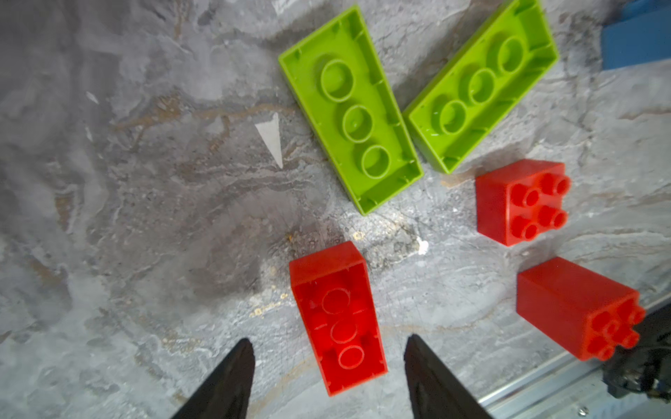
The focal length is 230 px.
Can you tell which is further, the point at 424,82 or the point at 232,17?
the point at 424,82

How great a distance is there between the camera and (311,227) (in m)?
0.11

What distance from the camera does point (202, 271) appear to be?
4.14 inches

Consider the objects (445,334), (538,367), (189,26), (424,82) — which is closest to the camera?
(189,26)

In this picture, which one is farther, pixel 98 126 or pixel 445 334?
pixel 445 334

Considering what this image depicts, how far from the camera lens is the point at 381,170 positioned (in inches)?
3.84

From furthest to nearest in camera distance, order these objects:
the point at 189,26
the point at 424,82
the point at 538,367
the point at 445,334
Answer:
1. the point at 538,367
2. the point at 445,334
3. the point at 424,82
4. the point at 189,26

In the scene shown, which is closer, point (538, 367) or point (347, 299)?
point (347, 299)

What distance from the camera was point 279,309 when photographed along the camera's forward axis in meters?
0.12

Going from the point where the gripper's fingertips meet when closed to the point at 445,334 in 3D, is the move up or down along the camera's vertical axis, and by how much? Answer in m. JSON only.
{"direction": "down", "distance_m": 0.022}

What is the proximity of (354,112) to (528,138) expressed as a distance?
0.10 meters

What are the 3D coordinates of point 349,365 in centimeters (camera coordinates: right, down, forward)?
(1.0, 6.8, 11.3)

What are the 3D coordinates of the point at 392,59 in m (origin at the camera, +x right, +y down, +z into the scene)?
(0.026, -0.060, 0.097)

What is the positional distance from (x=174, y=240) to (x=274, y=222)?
0.136 feet

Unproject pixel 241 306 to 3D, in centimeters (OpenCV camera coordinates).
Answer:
(-4.3, 4.2, 11.4)

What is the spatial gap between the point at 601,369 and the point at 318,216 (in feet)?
0.96

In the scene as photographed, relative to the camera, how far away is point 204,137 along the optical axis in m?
0.09

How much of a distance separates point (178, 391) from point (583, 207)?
0.25m

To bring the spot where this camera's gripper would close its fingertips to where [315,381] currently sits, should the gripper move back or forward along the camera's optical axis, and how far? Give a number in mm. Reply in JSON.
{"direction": "forward", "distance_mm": 45}

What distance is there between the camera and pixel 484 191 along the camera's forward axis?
0.12 metres

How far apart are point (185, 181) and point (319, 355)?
0.294ft

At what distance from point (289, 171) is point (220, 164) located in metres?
0.03

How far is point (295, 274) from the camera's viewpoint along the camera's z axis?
3.91 inches

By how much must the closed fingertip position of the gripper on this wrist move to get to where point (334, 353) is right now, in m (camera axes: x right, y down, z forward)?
(0.002, 0.011, 0.015)

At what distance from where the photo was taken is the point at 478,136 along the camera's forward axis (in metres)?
0.10

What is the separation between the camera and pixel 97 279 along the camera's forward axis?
9.7 cm

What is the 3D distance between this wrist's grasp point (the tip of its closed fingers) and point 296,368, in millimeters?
53
